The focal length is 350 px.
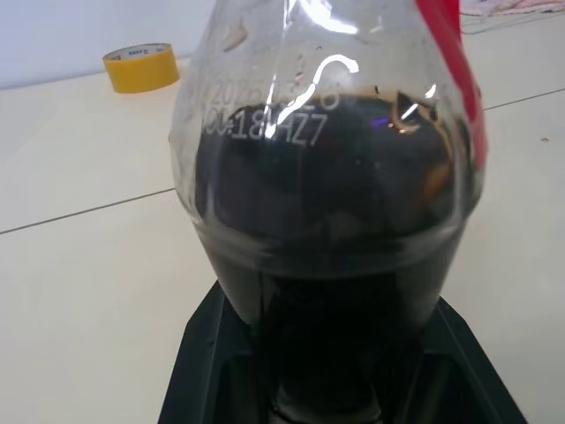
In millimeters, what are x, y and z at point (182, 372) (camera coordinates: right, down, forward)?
(-18, 27, 60)

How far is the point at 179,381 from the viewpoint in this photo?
2.30 inches

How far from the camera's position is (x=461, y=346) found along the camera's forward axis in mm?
66

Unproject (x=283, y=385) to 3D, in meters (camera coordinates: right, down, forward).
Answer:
(0.000, 0.033, 0.067)

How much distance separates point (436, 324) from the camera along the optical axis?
0.07 meters

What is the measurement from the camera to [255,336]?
0.07m

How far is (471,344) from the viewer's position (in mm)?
67

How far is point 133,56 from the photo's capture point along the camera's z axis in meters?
0.49

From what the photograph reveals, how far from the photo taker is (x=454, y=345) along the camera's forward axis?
0.07m

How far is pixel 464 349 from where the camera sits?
0.216 ft

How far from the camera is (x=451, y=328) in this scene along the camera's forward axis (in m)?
0.07
